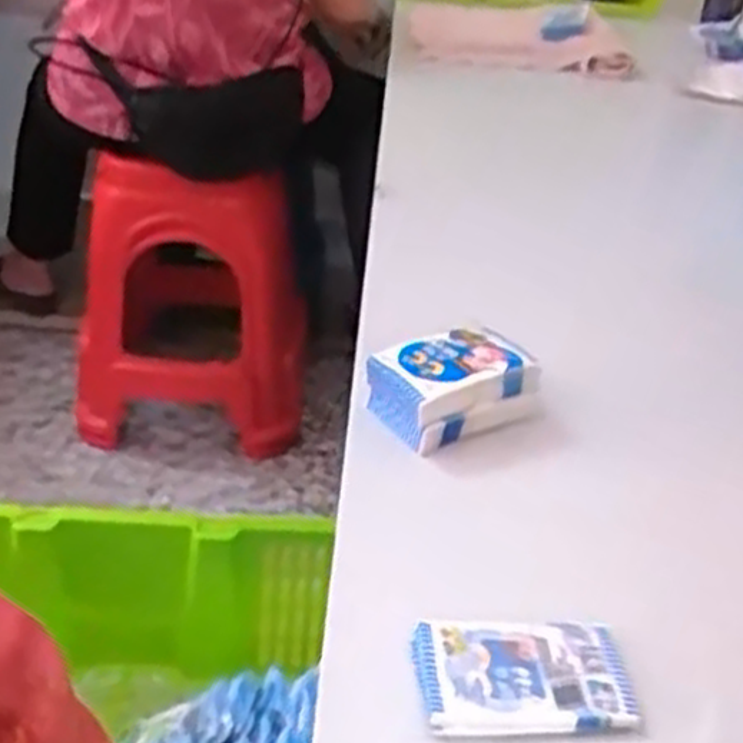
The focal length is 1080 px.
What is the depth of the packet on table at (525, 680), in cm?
56.3
